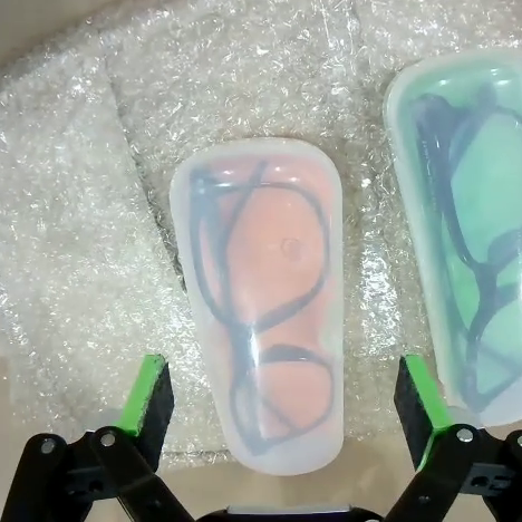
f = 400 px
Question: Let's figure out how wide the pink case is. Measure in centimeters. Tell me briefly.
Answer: Close to 7 cm.

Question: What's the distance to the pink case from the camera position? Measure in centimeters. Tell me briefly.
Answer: The depth is 17 cm.

